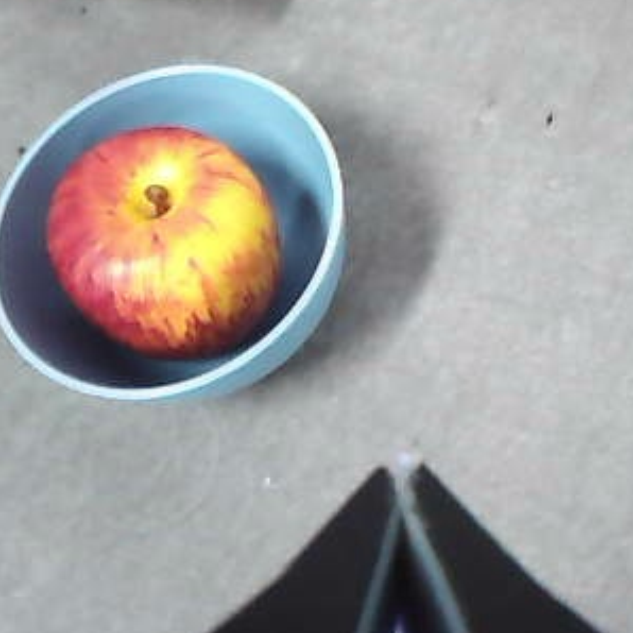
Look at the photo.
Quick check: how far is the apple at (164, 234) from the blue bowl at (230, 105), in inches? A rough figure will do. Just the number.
3
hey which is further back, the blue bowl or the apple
blue bowl
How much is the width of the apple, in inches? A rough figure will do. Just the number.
3
